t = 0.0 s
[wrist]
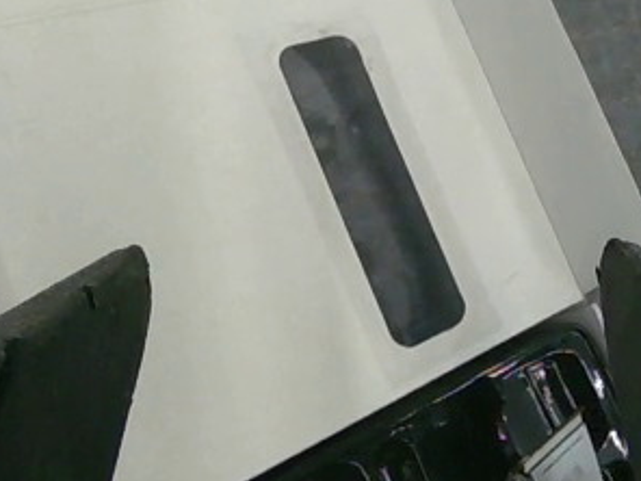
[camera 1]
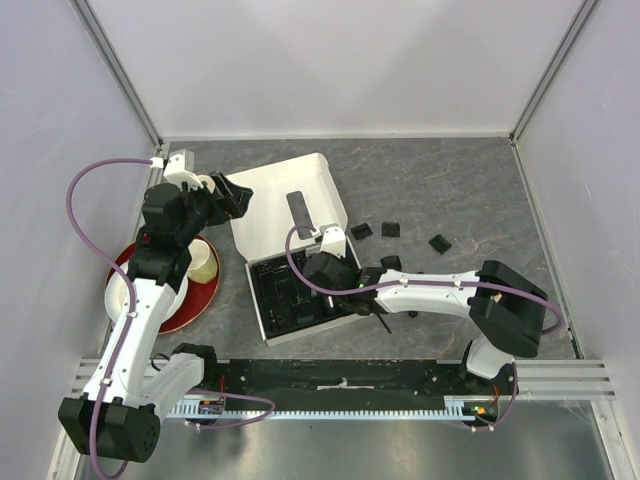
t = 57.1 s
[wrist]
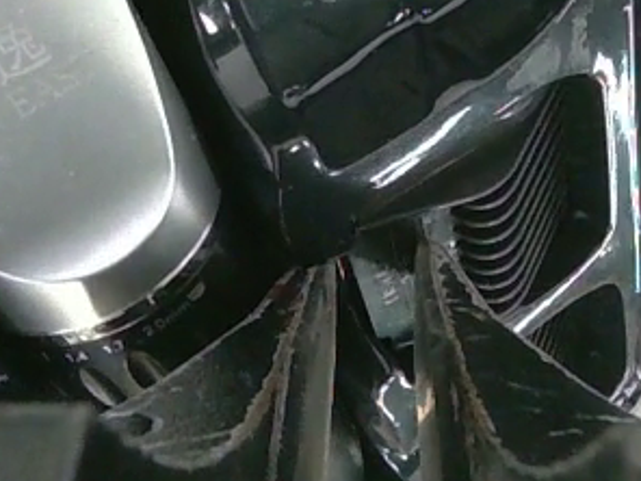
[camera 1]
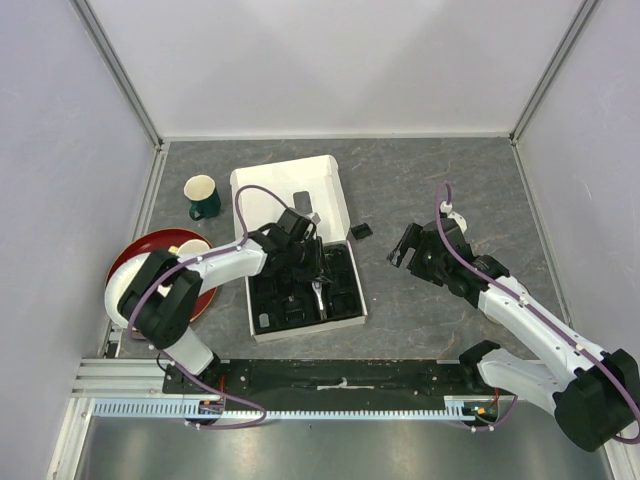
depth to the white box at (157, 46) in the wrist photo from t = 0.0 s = 37.1 centimeters.
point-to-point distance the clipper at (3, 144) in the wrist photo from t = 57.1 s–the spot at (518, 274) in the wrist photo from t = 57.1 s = 10.0 centimeters.
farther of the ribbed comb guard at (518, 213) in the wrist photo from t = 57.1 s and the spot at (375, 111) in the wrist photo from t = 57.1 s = The ribbed comb guard at (518, 213) in the wrist photo from t = 57.1 s.
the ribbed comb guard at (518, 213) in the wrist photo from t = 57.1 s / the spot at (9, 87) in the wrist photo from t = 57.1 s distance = 9.0 centimeters.
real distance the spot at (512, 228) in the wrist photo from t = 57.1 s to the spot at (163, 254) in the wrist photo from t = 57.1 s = 6.8 centimeters.
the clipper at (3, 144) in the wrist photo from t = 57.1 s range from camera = 10.2 centimeters.
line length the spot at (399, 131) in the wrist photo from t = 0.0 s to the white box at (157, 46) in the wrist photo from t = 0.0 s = 12.3 centimeters.
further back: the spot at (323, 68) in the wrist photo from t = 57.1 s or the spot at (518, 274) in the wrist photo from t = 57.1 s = The spot at (518, 274) in the wrist photo from t = 57.1 s.
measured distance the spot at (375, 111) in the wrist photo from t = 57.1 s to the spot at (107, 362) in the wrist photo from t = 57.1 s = 5.2 centimeters.
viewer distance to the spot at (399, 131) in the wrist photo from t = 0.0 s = 41.5 centimeters.
